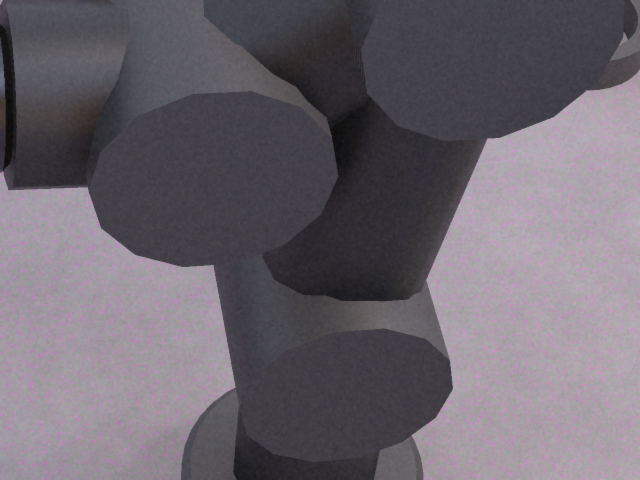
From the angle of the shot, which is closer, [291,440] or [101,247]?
[291,440]

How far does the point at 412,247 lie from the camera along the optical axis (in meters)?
0.618

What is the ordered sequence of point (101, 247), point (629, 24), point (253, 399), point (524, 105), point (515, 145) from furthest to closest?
1. point (629, 24)
2. point (515, 145)
3. point (101, 247)
4. point (253, 399)
5. point (524, 105)

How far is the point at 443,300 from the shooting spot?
895 mm

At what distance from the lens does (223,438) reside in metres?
0.777

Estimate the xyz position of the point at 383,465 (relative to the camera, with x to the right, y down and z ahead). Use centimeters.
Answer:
(3.0, 10.7, 77.5)

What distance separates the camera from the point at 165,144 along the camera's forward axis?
552 millimetres

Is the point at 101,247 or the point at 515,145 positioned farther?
the point at 515,145

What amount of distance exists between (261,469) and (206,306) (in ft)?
0.542

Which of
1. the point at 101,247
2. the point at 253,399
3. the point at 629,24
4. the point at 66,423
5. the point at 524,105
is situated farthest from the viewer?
the point at 629,24

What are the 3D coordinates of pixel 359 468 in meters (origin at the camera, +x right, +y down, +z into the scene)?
(0.018, 0.102, 0.731)

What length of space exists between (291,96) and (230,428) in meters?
0.271

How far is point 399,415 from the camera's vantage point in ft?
2.203

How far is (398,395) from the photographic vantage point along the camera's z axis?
0.661 metres

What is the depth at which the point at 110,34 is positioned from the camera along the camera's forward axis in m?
0.564

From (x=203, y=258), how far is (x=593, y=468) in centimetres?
31.2

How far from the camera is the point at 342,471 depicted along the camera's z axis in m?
0.722

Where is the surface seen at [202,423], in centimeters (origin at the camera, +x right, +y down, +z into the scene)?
(-5.6, 8.8, 78.2)

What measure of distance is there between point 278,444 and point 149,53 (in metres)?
0.192

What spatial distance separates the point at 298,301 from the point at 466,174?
85 millimetres

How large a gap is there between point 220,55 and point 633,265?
1.434ft

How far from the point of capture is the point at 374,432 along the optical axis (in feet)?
2.223

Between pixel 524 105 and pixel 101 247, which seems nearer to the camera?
pixel 524 105
